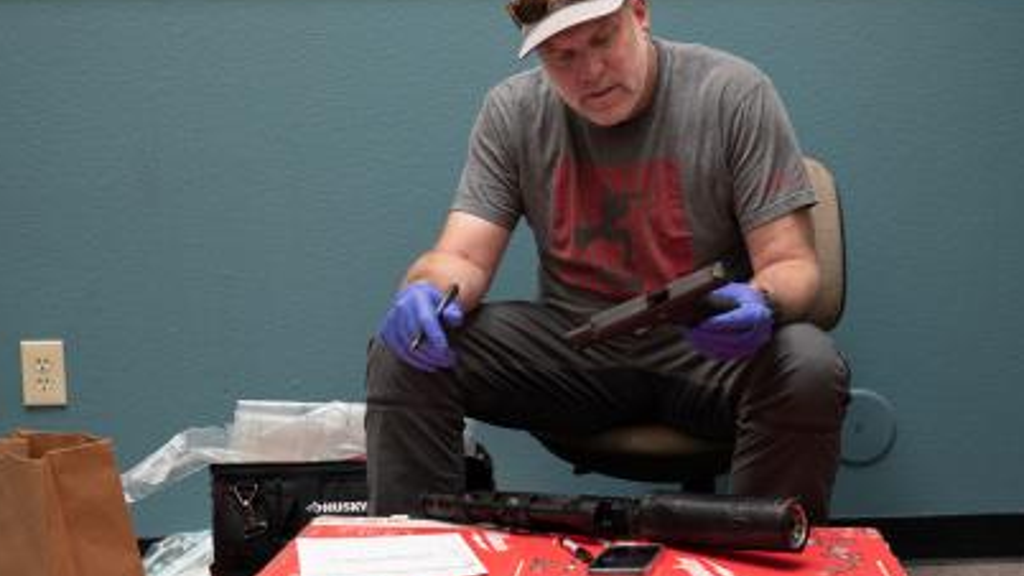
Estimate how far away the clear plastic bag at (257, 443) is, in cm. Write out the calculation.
Endpoints: (122, 474), (365, 426)
Real span ≈ 39.0 cm
Span in the image = √((365 - 122)² + (474 - 426)²) = 248 px
Focal length ≈ 1200 px
Distance from the camera = focal length × real span / span in the image = 1200 × 39.0 / 248 = 188.7 cm
